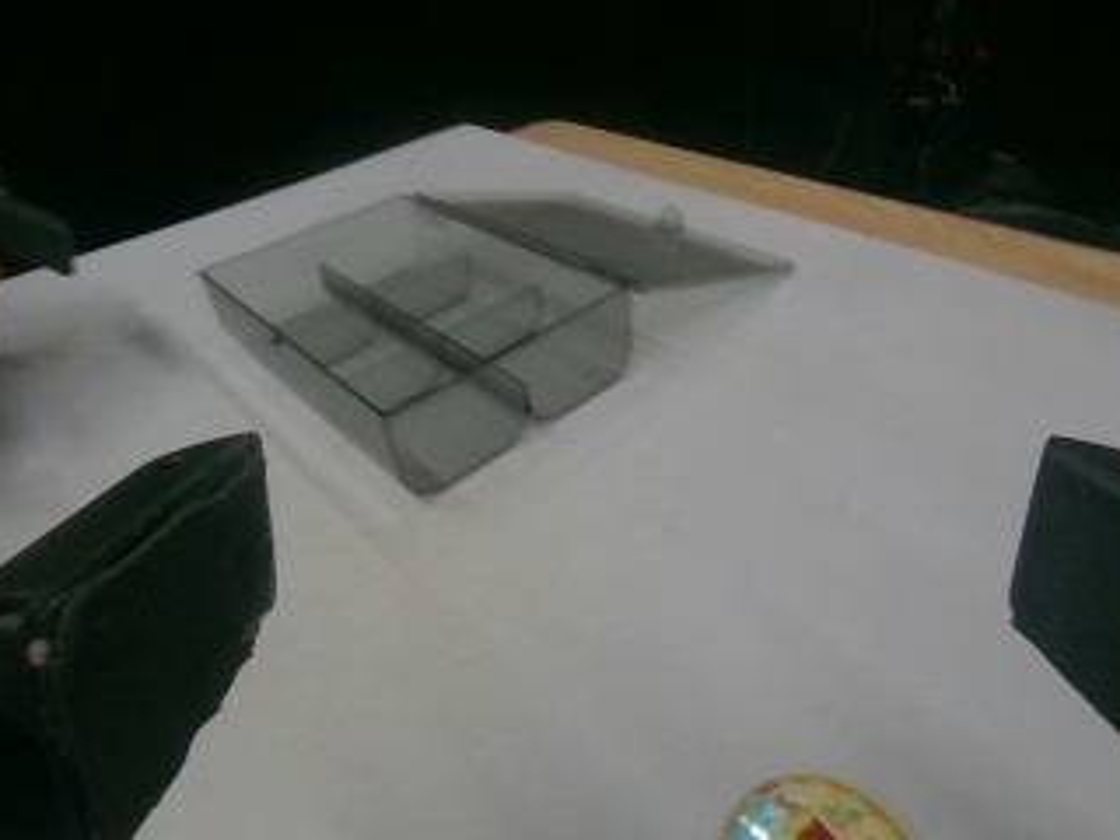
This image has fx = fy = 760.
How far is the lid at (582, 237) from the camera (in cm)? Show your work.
Actual size ~ 18.0 cm
Endpoints: (464, 221), (793, 268)
Apparent size = sqrt((793 - 464)**2 + (268 - 221)**2) = 332 px
Distance = focal length * actual size / apparent size = 760 * 18.0 / 332 = 41.2 cm
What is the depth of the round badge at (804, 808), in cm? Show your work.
Actual size ~ 3.4 cm
Endpoints: (740, 808), (880, 808)
Apparent size = 880 - 740 = 140 px
Distance = focal length * actual size / apparent size = 760 * 3.4 / 140 = 18.5 cm
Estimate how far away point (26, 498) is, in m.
0.321
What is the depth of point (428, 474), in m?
0.292
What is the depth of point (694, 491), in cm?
28.4
